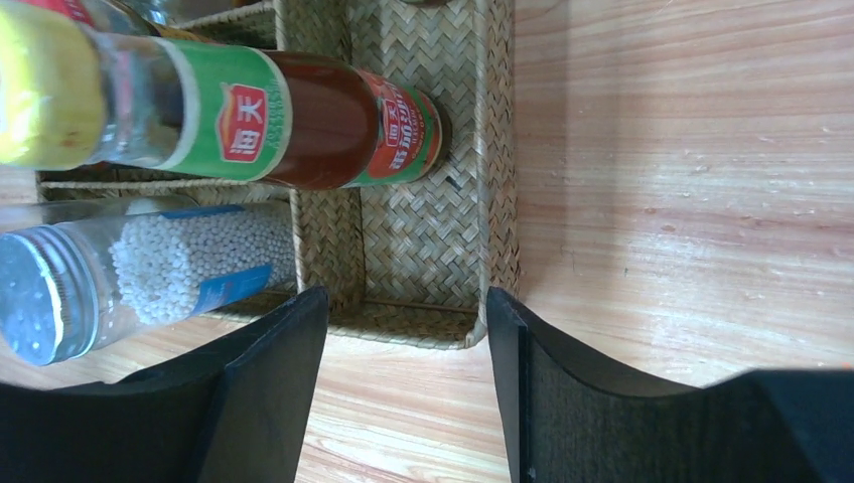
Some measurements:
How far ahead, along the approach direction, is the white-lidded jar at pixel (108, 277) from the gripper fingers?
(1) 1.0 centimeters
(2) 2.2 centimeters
2
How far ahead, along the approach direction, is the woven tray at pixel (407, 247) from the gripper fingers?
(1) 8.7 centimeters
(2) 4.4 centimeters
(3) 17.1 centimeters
1
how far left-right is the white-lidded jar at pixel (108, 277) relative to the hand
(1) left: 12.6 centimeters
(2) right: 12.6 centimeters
1
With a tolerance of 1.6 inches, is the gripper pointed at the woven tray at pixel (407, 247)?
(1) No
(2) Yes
1
